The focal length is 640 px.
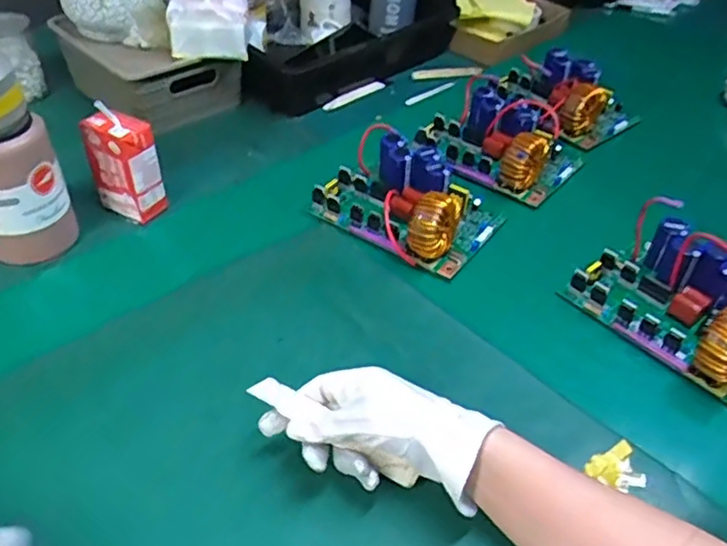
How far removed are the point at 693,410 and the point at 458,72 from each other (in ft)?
2.079

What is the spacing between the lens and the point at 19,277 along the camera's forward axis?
2.030 feet

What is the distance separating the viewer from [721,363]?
53.3 centimetres

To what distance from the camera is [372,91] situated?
935mm

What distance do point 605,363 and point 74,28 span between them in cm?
78.0

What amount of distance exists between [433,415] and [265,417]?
12.5 cm

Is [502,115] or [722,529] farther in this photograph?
[502,115]

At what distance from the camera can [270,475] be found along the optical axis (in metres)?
0.470

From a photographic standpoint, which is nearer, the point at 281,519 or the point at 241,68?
the point at 281,519

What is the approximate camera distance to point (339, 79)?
914mm

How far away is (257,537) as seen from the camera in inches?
16.98

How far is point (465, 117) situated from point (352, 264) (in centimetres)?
32.2

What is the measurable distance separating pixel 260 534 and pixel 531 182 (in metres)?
0.507

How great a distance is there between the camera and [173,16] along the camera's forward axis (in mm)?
766

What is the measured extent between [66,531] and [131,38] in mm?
627

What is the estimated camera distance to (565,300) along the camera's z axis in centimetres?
63.3

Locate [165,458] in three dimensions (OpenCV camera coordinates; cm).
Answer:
(-15.0, 14.0, 48.1)

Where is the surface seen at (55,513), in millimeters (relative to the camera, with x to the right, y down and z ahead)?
(-214, 167, 444)

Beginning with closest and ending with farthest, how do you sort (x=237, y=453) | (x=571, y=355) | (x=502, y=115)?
(x=237, y=453), (x=571, y=355), (x=502, y=115)

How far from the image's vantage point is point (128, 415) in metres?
0.507

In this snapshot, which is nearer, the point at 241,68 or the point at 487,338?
the point at 487,338

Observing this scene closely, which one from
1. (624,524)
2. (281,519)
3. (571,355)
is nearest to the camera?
(624,524)

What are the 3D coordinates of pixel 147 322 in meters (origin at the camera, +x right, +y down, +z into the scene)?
(-0.198, 0.046, 0.583)
